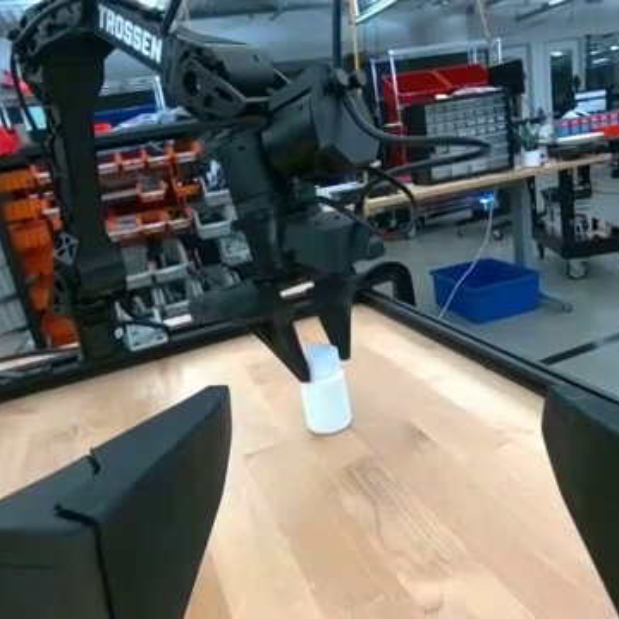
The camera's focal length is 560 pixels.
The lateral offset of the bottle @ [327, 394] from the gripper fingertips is 1.4 centimeters to the left.
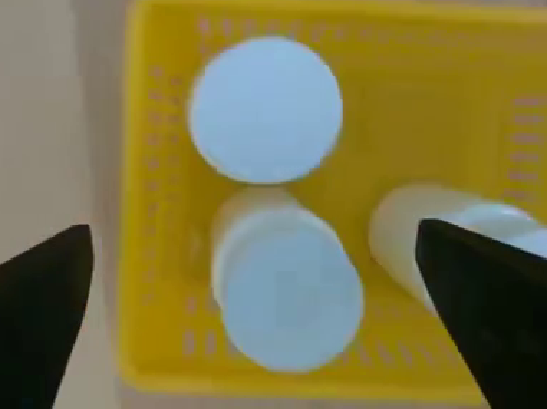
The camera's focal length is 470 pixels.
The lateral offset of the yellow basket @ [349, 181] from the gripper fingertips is 4.6 centimeters to the right.
